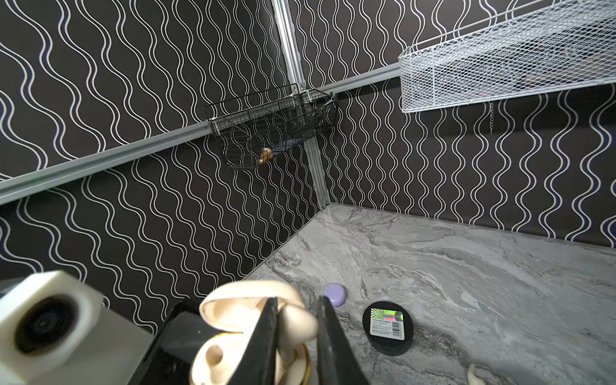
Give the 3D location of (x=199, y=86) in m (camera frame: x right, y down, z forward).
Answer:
(-0.245, -0.236, 0.532)

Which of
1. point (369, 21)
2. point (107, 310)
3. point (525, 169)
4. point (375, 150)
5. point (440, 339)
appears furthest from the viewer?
point (375, 150)

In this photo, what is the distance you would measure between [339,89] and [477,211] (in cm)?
49.7

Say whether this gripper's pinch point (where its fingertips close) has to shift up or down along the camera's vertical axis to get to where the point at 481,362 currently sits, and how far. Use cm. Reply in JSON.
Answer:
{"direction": "down", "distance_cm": 18.5}

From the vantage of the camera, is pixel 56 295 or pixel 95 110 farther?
pixel 95 110

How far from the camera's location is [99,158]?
0.39m

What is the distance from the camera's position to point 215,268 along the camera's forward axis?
60.4cm

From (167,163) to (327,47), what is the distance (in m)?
0.55

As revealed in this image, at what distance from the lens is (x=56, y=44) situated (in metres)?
0.36

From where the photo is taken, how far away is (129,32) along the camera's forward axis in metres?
0.42

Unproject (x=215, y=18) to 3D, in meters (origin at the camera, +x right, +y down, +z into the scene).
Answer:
(-0.212, -0.404, 0.547)

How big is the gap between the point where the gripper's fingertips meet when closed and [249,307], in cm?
2.4

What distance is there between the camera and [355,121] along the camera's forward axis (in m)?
0.70

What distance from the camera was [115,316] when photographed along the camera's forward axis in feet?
0.42

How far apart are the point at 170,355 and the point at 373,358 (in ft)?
1.12

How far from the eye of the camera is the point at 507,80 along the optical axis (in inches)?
13.81

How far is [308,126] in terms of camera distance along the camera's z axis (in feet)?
2.33

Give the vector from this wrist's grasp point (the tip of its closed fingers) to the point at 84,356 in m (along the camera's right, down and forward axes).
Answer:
(-0.108, 0.029, 0.013)

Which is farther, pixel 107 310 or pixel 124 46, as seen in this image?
pixel 124 46

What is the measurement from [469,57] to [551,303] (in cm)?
41.6

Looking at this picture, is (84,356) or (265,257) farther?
(265,257)

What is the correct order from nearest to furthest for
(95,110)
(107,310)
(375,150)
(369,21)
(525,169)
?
(107,310) → (95,110) → (525,169) → (369,21) → (375,150)

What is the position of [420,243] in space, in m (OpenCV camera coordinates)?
(0.310, 0.131, 0.546)

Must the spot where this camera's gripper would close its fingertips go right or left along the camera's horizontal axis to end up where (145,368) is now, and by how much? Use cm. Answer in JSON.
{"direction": "left", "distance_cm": 8.7}

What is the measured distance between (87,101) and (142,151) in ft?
0.37

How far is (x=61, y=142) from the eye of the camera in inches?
14.64

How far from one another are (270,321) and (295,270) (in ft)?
1.72
